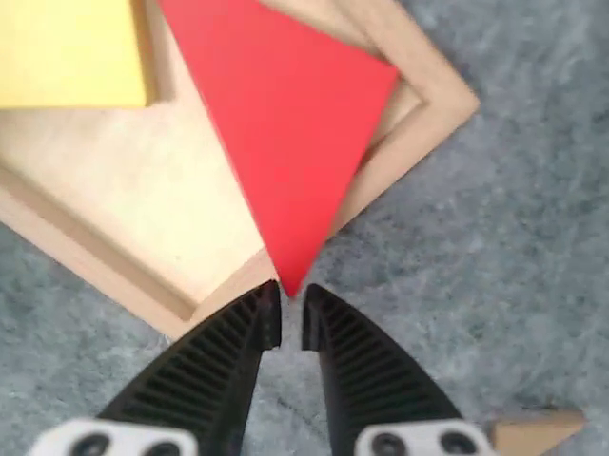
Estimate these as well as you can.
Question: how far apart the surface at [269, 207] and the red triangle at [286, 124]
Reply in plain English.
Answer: The direct distance between the surface at [269, 207] and the red triangle at [286, 124] works out to 2.4 cm.

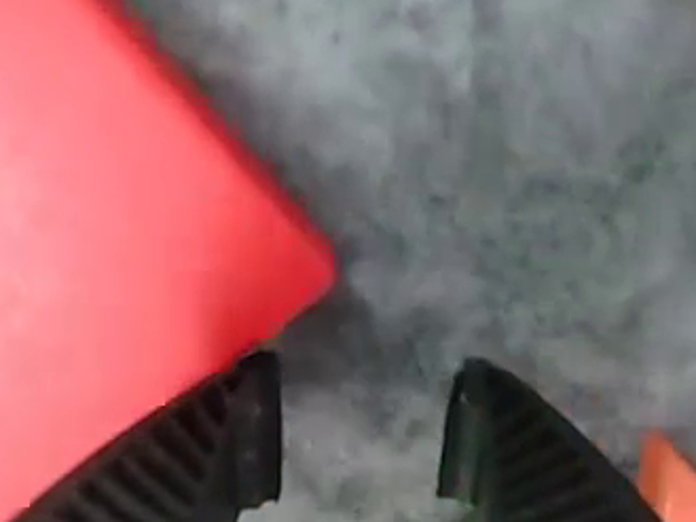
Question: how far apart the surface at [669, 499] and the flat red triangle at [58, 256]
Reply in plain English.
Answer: The direct distance between the surface at [669, 499] and the flat red triangle at [58, 256] works out to 8.1 cm.

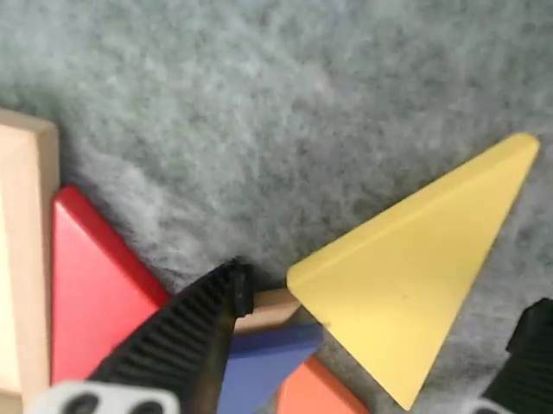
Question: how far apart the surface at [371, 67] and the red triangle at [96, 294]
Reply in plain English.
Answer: The direct distance between the surface at [371, 67] and the red triangle at [96, 294] works out to 9.5 cm.

